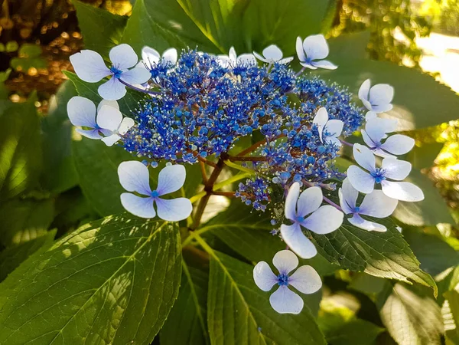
What depth would a depth sensor at the camera report for the pale blue petal at (89, 66)? No need to be exact. Answer in a sentence.
=> Relative to the camera, the pale blue petal at (89, 66) sits at a depth of 11 in.
What's the range from the camera to pixel (322, 165)? No need to be exact. Answer in a sentence.
=> From where the picture was taken, pixel (322, 165) is about 10 in away.
The white sterile floret at (117, 70) and the flower petal at (402, 191): distance? No need to be exact. Answer in a sentence.
=> A straight line from the white sterile floret at (117, 70) to the flower petal at (402, 191) would be 6 in long.
What's nearer the camera in this picture, pixel (135, 235) or pixel (171, 104)? Answer in a sentence.
=> Depth-wise, of pixel (135, 235) and pixel (171, 104), the nearer is pixel (171, 104).
